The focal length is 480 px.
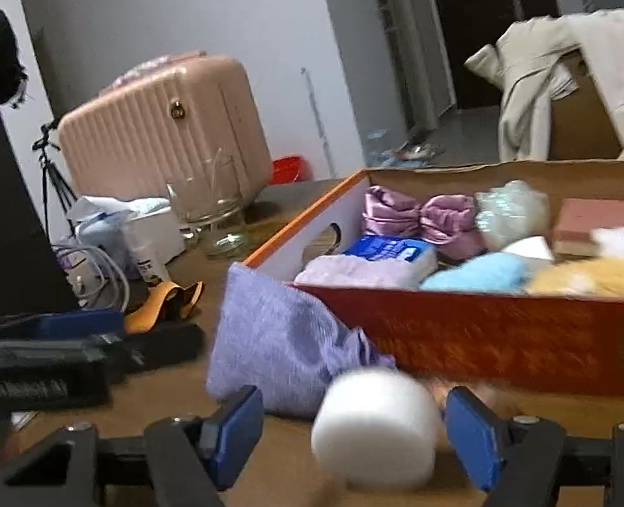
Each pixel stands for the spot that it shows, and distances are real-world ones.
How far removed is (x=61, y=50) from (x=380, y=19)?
9.081ft

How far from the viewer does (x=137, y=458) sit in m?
0.087

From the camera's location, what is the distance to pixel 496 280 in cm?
29.2

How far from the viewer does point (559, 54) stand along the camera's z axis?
925 millimetres

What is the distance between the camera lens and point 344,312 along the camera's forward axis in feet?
0.955

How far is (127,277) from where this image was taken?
59.5 centimetres

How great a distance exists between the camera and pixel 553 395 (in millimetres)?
243

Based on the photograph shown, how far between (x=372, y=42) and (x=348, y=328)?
3194 millimetres

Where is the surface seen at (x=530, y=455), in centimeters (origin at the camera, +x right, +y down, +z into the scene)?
(4.0, 3.7, 7.7)

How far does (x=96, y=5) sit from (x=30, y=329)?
3.990 m

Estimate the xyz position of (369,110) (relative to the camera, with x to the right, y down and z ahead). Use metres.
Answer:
(0.360, -0.925, 3.025)

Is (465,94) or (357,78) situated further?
(465,94)

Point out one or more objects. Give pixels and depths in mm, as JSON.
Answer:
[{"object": "pouch", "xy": [282, 353], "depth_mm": 278}, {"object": "white foam cylinder", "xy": [376, 428], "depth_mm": 203}]

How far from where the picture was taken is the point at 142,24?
316.1cm

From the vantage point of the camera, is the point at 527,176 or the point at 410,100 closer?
the point at 527,176

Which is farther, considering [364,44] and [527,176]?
[364,44]

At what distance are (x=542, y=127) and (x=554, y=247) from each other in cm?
74.5

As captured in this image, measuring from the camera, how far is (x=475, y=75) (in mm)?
4334
